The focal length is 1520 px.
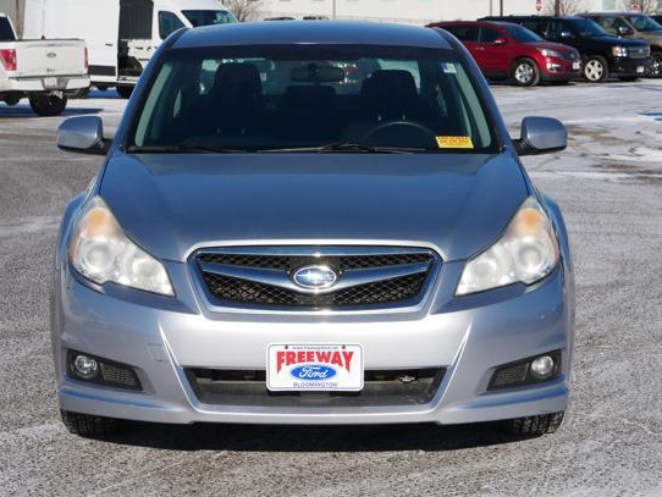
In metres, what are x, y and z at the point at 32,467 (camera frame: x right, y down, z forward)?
(-1.05, 0.77, 5.35)

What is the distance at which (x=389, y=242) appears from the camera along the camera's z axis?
16.4 ft

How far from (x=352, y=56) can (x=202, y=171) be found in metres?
1.19

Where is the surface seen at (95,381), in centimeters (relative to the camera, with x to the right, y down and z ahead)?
(-80, 45, 516)

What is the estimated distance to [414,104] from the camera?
647 cm

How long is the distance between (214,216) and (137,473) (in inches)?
37.1

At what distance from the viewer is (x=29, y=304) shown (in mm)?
8466

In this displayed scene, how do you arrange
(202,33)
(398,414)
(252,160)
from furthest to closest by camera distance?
(202,33) → (252,160) → (398,414)

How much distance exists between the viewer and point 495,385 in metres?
5.08

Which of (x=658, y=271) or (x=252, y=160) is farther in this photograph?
(x=658, y=271)

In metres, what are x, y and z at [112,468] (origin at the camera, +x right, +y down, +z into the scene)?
(-0.77, 0.77, 5.34)

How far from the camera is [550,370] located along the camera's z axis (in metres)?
5.23

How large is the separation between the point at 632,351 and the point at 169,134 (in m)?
2.54

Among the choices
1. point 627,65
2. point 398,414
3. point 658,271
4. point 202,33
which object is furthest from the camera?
point 627,65

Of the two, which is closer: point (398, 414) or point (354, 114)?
point (398, 414)

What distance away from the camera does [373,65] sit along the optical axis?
6714mm

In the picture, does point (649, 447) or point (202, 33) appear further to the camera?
point (202, 33)

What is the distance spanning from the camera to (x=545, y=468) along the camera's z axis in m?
5.36

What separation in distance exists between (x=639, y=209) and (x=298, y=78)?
23.3 feet

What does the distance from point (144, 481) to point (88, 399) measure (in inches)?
13.4

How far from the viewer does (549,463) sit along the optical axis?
214 inches

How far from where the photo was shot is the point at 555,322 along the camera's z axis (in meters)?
5.15

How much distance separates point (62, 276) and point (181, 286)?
21.5 inches
